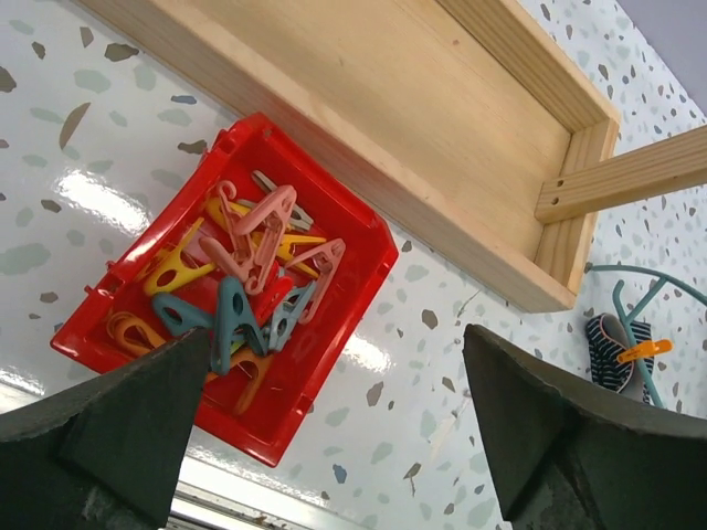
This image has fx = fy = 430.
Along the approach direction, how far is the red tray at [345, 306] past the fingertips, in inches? Around 2.9 in to go.
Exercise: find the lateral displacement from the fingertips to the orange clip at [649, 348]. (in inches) Close to 11.3 in right.
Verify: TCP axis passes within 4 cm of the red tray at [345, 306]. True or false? false
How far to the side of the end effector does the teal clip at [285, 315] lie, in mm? Estimate: 40 mm left.
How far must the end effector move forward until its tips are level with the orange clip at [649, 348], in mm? Close to 134 mm.
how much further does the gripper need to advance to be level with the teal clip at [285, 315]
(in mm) About 83 mm along the axis.
